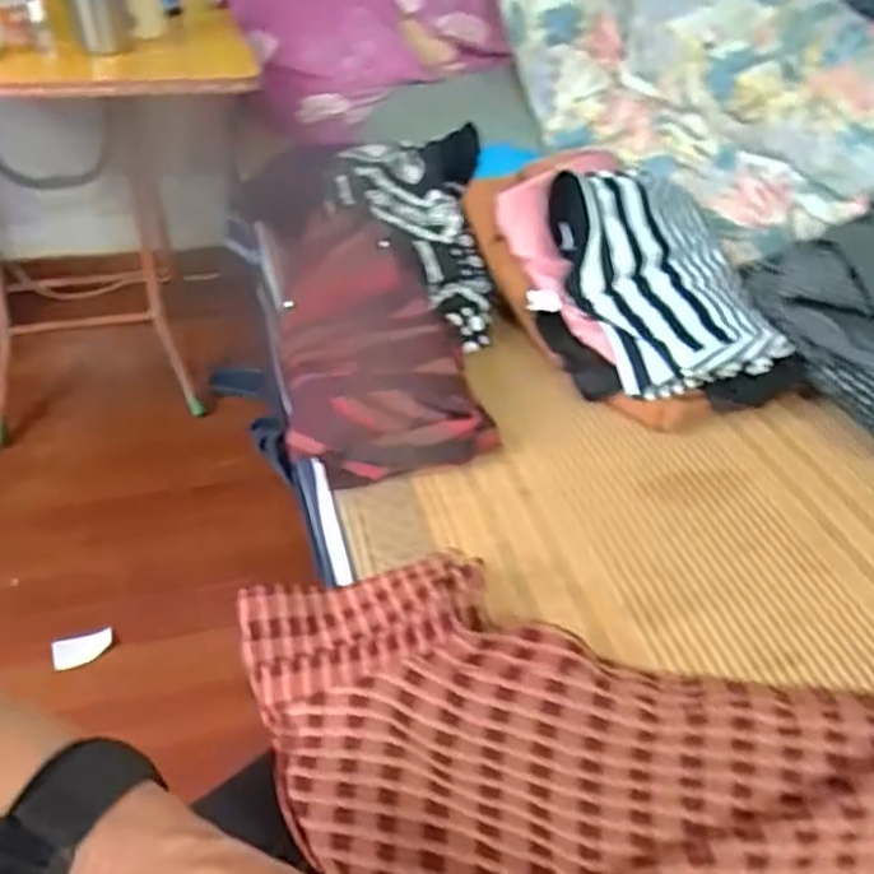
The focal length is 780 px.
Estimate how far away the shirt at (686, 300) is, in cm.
70.2
